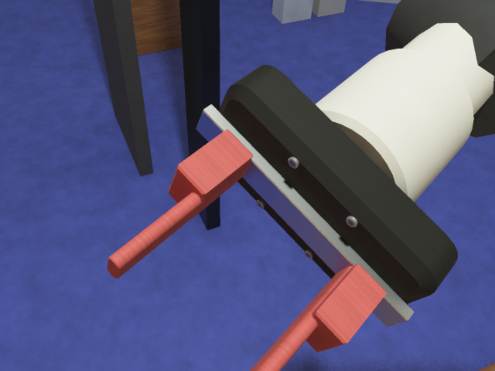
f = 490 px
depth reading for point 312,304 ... 20.3 centimetres
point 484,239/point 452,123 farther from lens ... Point 484,239
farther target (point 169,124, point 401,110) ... Point 169,124
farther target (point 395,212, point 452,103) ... Point 452,103
